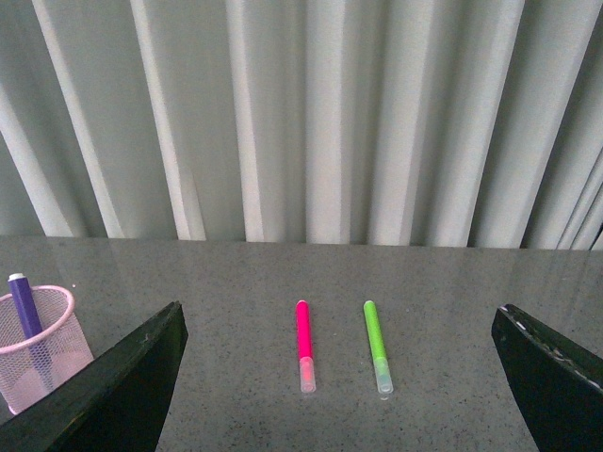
What's the distance to the pink pen from the camera position?
A. 43.4 centimetres
B. 21.9 centimetres
Answer: A. 43.4 centimetres
How much should the claw move across and up or down to aim at the green marker?
A. right by 7.7 centimetres, up by 26.0 centimetres
B. left by 7.7 centimetres, down by 26.0 centimetres
C. right by 7.7 centimetres, down by 26.0 centimetres
D. left by 7.7 centimetres, up by 26.0 centimetres
Answer: C. right by 7.7 centimetres, down by 26.0 centimetres
How far above or below the gripper's pointing line is the pink pen in the wrist camera image?
A. down by 26.0 centimetres
B. up by 26.0 centimetres
Answer: A. down by 26.0 centimetres
What is the depth gap between the gripper fingertips and the green marker, along the approach direction only?
A. 23.2 centimetres
B. 12.9 centimetres
C. 41.6 centimetres
Answer: A. 23.2 centimetres
